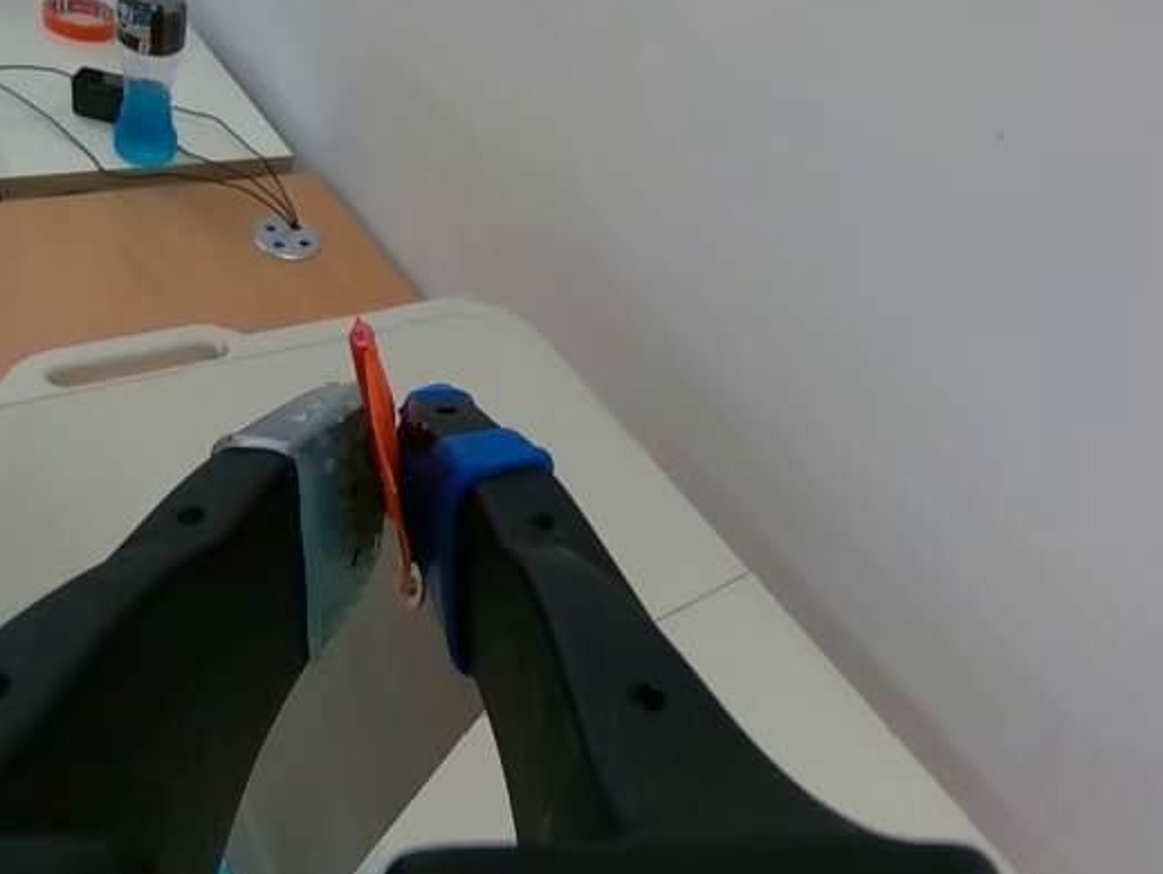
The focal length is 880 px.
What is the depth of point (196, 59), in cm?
114.7
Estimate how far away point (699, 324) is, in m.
0.682
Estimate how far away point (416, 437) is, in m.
0.116
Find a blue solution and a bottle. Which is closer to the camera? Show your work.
Blue solution: at (142, 124), depth ≈ 94.6 cm
Bottle: at (147, 1), depth ≈ 84.5 cm
Compare the depths: 84.5 < 94.6
Closer to the camera: bottle
